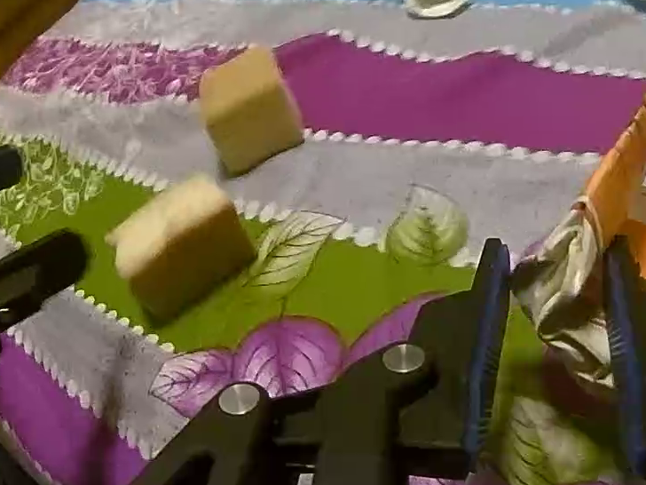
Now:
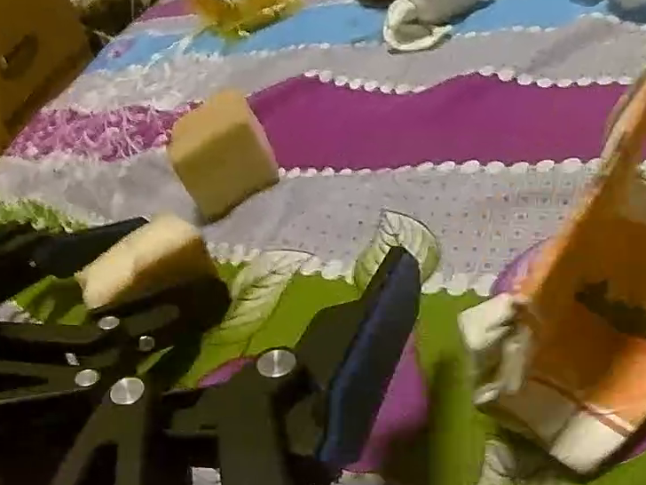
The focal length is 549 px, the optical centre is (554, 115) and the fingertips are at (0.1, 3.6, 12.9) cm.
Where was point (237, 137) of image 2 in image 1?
[269, 99]
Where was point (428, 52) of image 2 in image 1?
[447, 21]
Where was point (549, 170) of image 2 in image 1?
[568, 161]
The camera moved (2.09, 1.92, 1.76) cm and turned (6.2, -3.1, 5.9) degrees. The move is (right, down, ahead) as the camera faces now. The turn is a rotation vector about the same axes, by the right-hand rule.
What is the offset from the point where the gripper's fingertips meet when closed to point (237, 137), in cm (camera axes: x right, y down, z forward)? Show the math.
Same point in image 1: (269, 99)
Lens distortion: too large to triangulate
Estimated depth ≈ 19.3 cm
Right of the camera ≈ -12.7 cm
Down from the camera ≈ 0.9 cm
From the fingertips = (right, down, depth) − fingertips = (-12.7, 0.9, 19.3) − (0.1, 3.6, 12.9) = (-12.8, -2.7, 6.4) cm
Is that point where the fingertips would close? no
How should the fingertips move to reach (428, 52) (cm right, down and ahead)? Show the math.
Same point in image 1: (447, 21)
Lens distortion: small
Without the rotation = (447, 21) rotated by (-6.2, 3.1, -5.9) degrees = (473, 91)
Parallax in x = 473 − 428 = 45 px
Pixels from centre = 473 − 554 = -81 px
Depth = (focal length × move right − pixels from centre × move ahead) ÷ parallax = (549 × 2.09 − (-81) × 1.76) ÷ 45 = (1147.41 − (-142.56)) ÷ 45 = 1289.97 ÷ 45 = 28.7 cm
Right of the camera ≈ -6.8 cm
Down from the camera ≈ -3.4 cm
From the fingertips = (right, down, depth) − fingertips = (-6.8, -3.4, 28.7) − (0.1, 3.6, 12.9) = (-6.9, -7.0, 15.8) cm
Is that point where the fingertips would close? no
